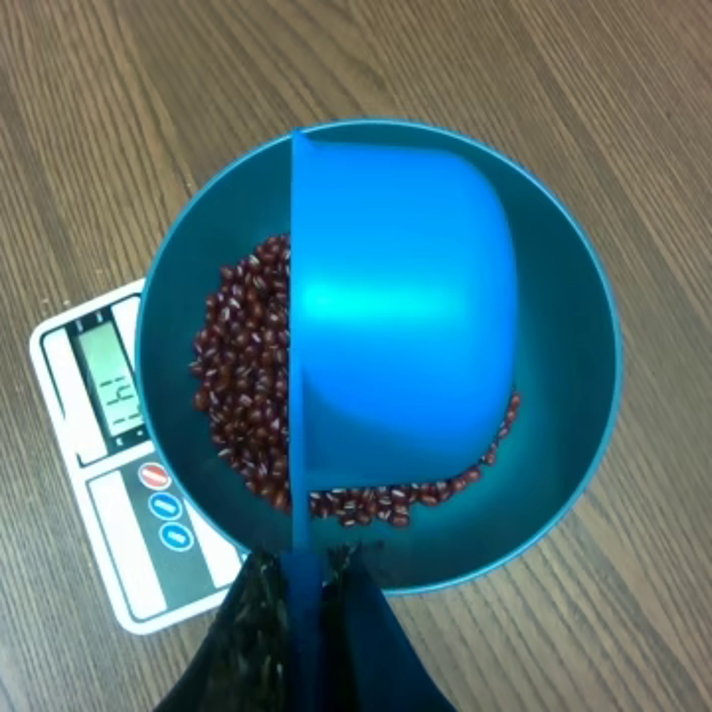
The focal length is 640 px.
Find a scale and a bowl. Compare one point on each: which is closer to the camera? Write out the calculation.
Scale: at (169, 564), depth ≈ 28.4 cm
Bowl: at (463, 534), depth ≈ 23.8 cm
Comparison: 23.8 < 28.4
Closer to the camera: bowl
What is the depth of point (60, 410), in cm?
30.1
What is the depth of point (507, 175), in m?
0.238
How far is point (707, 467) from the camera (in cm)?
31.7
